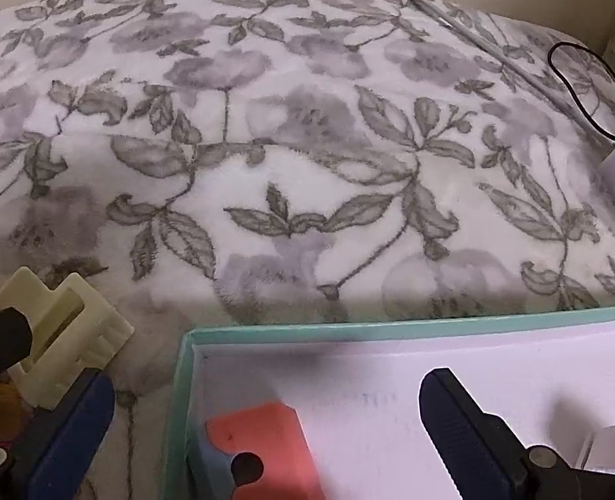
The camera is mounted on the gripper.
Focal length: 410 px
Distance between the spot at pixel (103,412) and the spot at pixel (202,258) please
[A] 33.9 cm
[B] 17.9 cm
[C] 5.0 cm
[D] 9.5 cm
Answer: D
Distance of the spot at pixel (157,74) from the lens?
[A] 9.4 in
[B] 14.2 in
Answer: A
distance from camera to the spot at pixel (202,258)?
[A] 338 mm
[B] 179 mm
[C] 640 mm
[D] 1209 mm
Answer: B
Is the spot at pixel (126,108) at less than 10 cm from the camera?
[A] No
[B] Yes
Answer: A
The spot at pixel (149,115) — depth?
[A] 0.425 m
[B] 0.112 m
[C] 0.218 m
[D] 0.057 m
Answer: C
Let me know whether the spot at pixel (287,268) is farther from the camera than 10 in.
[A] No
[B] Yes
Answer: A
